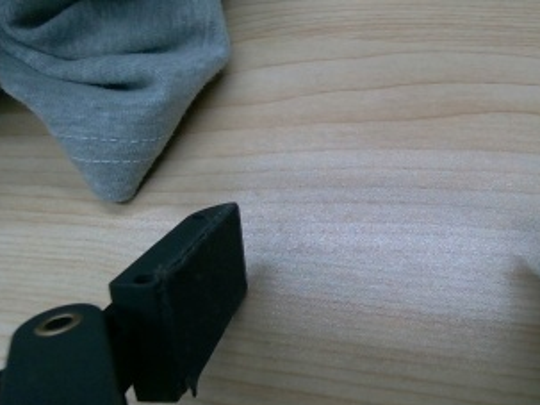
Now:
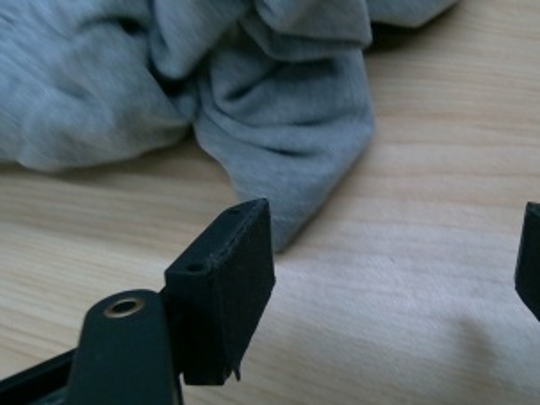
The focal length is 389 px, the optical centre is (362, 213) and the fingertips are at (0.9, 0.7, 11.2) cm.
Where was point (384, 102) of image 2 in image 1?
[251, 23]
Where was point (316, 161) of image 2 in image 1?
[147, 91]
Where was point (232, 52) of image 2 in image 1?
out of view
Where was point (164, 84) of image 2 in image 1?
out of view
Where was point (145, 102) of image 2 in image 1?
out of view
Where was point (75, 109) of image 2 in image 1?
out of view
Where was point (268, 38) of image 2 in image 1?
out of view
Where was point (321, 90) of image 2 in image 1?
[154, 8]
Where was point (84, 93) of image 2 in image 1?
out of view
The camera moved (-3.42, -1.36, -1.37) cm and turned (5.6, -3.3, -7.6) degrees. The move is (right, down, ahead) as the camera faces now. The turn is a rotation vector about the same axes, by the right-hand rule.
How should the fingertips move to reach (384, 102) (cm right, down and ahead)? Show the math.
Same point in image 1: (251, 23)
Lens distortion: small
Without the rotation = (251, 23) rotated by (-5.6, 3.3, 7.6) degrees = (301, 59)
Disparity in x = 301 − 384 = -83 px
Pixels from centre = 301 − 362 = -61 px
Depth = (focal length × move right − pixels from centre × move ahead) / disparity = (389 × (-3.42) − (-61) × (-1.37)) / (-83) = (-1330.38 − 83.57) / (-83) = -1413.95 / (-83) = 17.0 cm
Right of the camera = (x − centre x) × depth / focal length = (384 − 362) × 17.0 / 389 = 1.0 cm
Down from the camera = (y − centre y) × depth / focal length = (102 − 213) × 17.0 / 389 = -4.9 cm
Offset = (right, down, depth) − fingertips = (1.0, -4.9, 17.0) − (0.9, 0.7, 11.2) = (0.1, -5.6, 5.8) cm
Between the fingers? no
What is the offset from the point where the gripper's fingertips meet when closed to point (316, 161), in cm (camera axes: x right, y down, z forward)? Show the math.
Same point in image 1: (147, 91)
Lens distortion: small
Without the rotation = (147, 91) rotated by (-5.6, 3.3, 7.6) degrees = (195, 110)
Disparity in x = 195 − 316 = -121 px
Pixels from centre = 195 − 362 = -167 px
Depth = (focal length × move right − pixels from centre × move ahead) / disparity = (389 × (-3.42) − (-167) × (-1.37)) / (-121) = (-1330.38 − 228.79) / (-121) = -1559.17 / (-121) = 12.9 cm
Right of the camera = (x − centre x) × depth / focal length = (316 − 362) × 12.9 / 389 = -1.5 cm
Down from the camera = (y − centre y) × depth / focal length = (161 − 213) × 12.9 / 389 = -1.7 cm
Offset = (right, down, depth) − fingertips = (-1.5, -1.7, 12.9) − (0.9, 0.7, 11.2) = (-2.4, -2.4, 1.7) cm
Between the fingers? no
